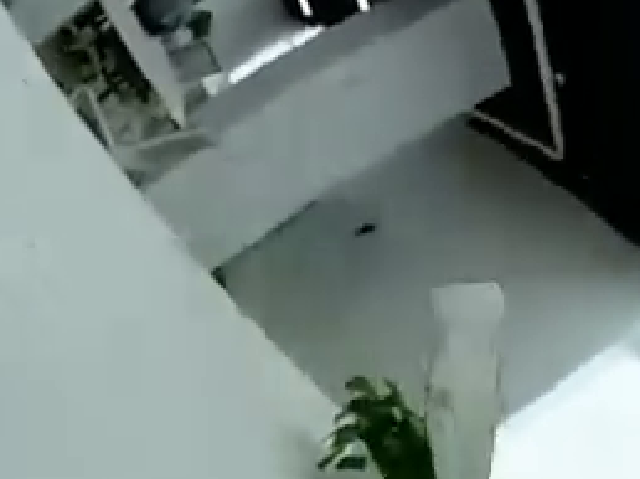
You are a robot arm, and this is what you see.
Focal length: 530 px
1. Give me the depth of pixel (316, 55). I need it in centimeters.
319.3 centimeters.
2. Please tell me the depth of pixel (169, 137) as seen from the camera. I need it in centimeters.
190.1 centimeters.
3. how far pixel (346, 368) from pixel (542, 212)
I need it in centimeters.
164.8 centimeters.
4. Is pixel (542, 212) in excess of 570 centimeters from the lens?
No.
